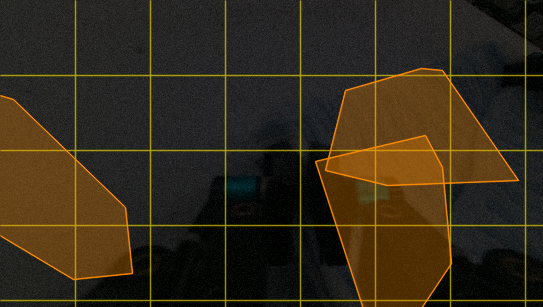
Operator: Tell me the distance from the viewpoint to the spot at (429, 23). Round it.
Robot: 33 centimetres
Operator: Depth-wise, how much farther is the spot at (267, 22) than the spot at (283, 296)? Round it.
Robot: 12 centimetres
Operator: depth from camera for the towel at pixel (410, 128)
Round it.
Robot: 18 centimetres
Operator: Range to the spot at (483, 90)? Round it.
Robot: 22 centimetres
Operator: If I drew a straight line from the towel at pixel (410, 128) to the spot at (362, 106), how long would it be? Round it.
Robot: 4 centimetres
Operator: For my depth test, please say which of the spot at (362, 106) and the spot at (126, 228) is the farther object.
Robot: The spot at (362, 106)
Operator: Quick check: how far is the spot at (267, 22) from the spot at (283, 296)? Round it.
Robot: 20 centimetres
